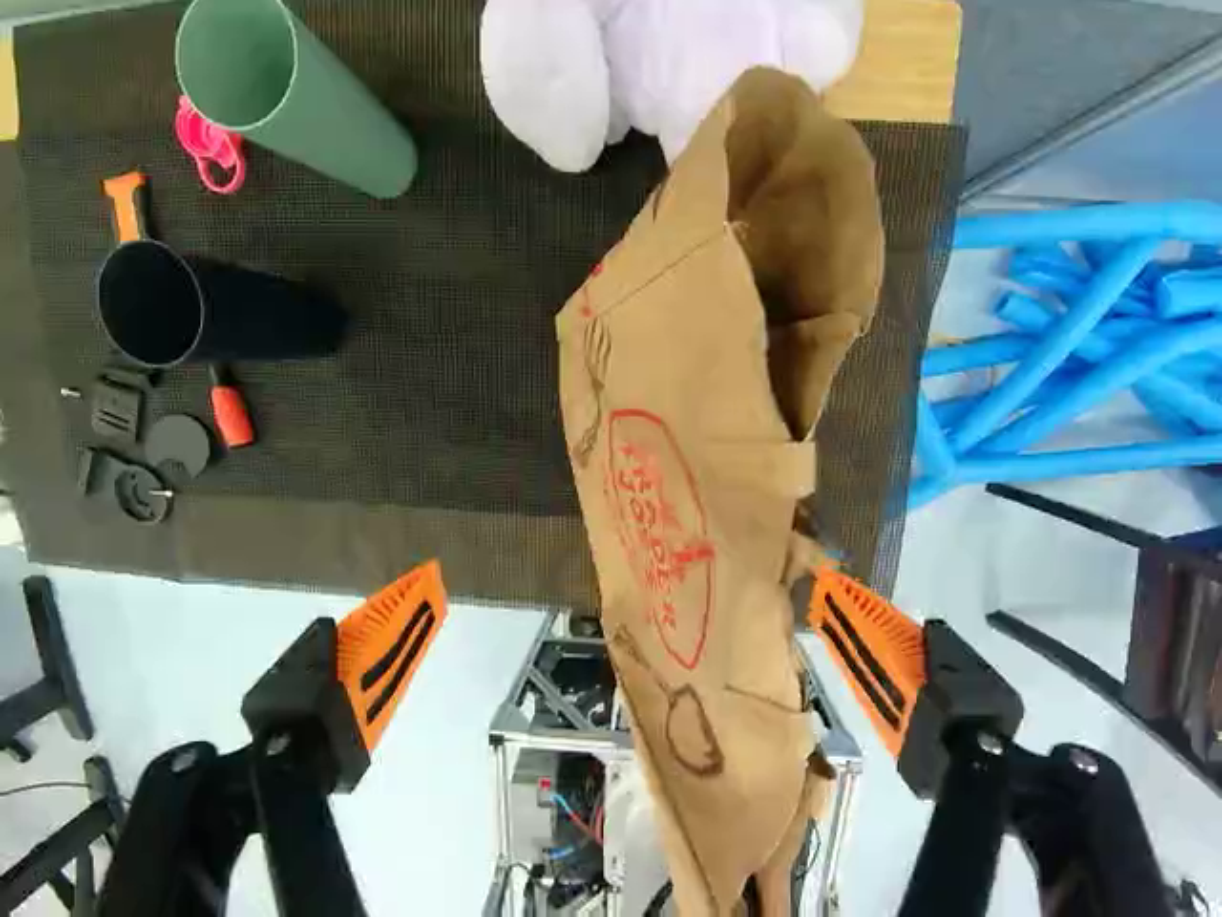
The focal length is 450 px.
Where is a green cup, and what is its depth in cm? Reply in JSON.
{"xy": [256, 75], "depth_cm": 31.1}
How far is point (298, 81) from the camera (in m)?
0.27
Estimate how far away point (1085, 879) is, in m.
0.08
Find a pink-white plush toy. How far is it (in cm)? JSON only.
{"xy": [579, 71], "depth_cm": 28.4}
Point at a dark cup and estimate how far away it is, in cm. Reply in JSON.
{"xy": [172, 310], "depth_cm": 35.8}
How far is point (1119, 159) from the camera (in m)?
0.66
